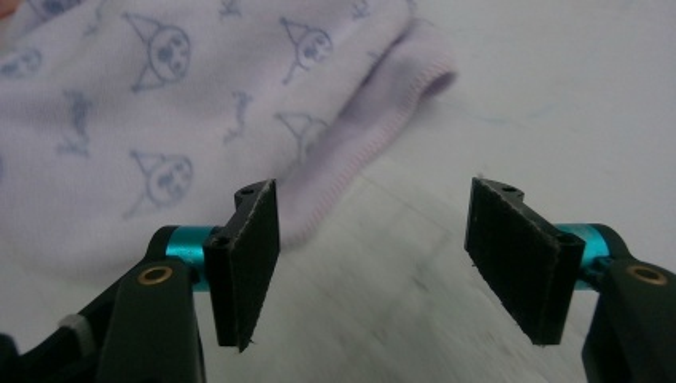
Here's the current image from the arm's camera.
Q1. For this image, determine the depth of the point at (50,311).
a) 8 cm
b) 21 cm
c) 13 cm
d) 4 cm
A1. c

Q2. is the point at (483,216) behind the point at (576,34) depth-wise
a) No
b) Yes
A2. a

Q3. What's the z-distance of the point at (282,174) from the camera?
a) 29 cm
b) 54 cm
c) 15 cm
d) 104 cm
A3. c

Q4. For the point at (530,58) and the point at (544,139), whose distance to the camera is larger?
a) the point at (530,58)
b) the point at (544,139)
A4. a

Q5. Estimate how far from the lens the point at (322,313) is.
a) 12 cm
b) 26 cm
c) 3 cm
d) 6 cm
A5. a

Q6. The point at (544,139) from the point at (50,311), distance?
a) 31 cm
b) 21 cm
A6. b

